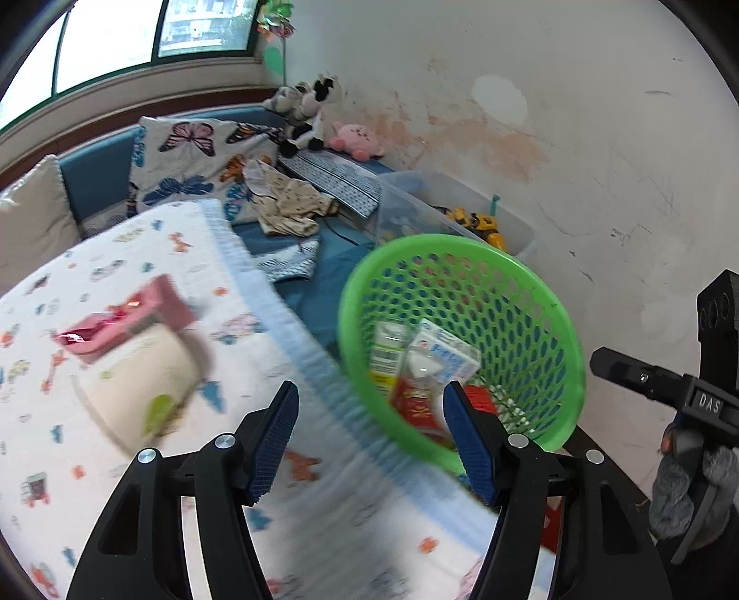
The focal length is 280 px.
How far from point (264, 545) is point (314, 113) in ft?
4.106

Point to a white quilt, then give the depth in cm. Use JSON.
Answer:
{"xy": [138, 258], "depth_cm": 25.9}

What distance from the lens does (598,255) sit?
615mm

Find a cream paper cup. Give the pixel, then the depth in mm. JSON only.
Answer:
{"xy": [138, 383], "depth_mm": 127}

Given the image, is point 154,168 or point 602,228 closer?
point 602,228

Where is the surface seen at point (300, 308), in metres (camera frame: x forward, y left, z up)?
(0.663, 0.160, 0.015)

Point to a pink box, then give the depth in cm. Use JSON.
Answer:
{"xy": [134, 318], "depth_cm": 15.0}

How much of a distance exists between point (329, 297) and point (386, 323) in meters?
0.373

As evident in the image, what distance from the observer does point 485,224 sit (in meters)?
0.732

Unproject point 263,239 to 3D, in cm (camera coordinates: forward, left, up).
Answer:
(81.2, 32.4, 23.1)

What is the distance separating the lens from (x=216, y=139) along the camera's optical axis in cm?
76.7

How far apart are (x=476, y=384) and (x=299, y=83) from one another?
145.2 cm

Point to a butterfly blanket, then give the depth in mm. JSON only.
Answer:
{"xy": [194, 156], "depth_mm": 731}

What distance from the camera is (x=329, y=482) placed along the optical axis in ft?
0.545

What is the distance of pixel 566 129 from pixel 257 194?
984 millimetres

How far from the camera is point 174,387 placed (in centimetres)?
14.9

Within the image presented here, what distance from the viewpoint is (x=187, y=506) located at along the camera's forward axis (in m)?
0.126

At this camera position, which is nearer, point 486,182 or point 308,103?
point 486,182

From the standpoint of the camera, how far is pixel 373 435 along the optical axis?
195 mm

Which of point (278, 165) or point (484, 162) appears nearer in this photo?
point (484, 162)

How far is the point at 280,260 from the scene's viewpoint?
2.462ft
